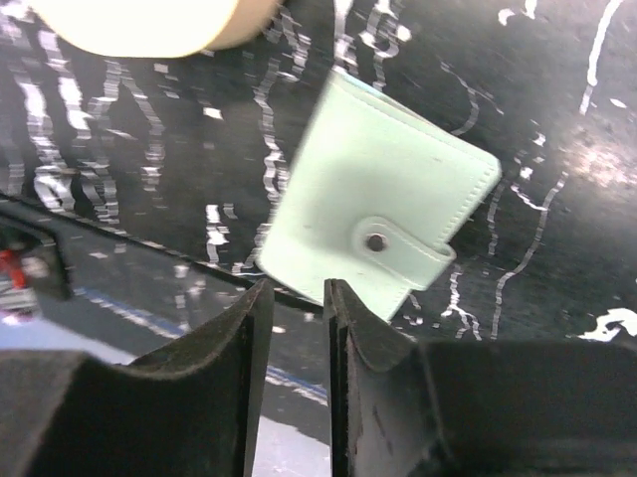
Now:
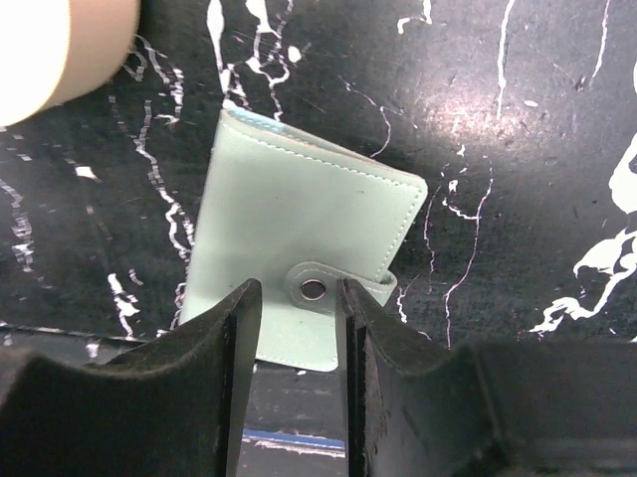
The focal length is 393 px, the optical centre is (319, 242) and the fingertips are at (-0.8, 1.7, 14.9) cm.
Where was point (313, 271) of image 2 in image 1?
[381, 226]
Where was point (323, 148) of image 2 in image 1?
[413, 116]
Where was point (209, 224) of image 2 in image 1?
[302, 168]
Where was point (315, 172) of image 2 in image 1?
[401, 135]
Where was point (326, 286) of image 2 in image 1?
[388, 243]
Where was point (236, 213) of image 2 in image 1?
[326, 161]
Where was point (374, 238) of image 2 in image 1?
[440, 205]
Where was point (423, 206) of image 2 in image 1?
[494, 188]
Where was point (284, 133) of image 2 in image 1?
[382, 99]
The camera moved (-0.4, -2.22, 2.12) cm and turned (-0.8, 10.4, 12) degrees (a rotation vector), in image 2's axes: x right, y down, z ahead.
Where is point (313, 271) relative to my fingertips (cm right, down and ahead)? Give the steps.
Same point in image 1: (381, 226)
Lens distortion: small
With the camera's turn undone = (381, 226) rotated by (0.8, -10.4, -12) degrees = (305, 216)
Parallax in y = 216 - 271 = -55 px
Pixels from centre = 216 - 242 = -26 px
Depth = (focal length · move down - pixels from centre · move ahead) / parallax = (393 · (-2.22) - (-26) · 2.12) / (-55) = (-872.46 - (-55.12)) / (-55) = -817.34 / (-55) = 14.9 cm
Right of the camera = (x - centre x) · depth / focal length = (313 - 319) · 14.9 / 393 = -0.2 cm
Down from the camera = (y - centre y) · depth / focal length = (271 - 242) · 14.9 / 393 = 1.1 cm
From the fingertips = (right, down, depth) - fingertips = (-0.2, 1.1, 14.9) - (-0.8, 1.7, 14.9) = (0.6, -0.6, 0.0) cm
Between the fingers? yes
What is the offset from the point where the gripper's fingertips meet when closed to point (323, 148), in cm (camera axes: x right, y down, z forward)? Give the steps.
Same point in image 1: (413, 116)
Lens distortion: small
With the camera's turn undone = (413, 116) rotated by (0.8, -10.4, -12) degrees = (313, 103)
Parallax in y = 103 - 148 = -45 px
Pixels from centre = 103 - 242 = -139 px
Depth = (focal length · move down - pixels from centre · move ahead) / parallax = (393 · (-2.22) - (-139) · 2.12) / (-45) = (-872.46 - (-294.68)) / (-45) = -577.78 / (-45) = 12.8 cm
Right of the camera = (x - centre x) · depth / focal length = (323 - 319) · 12.8 / 393 = 0.1 cm
Down from the camera = (y - centre y) · depth / focal length = (148 - 242) · 12.8 / 393 = -3.1 cm
From the fingertips = (right, down, depth) - fingertips = (0.1, -3.1, 12.8) - (-0.8, 1.7, 14.9) = (0.9, -4.8, -2.1) cm
Between the fingers? no
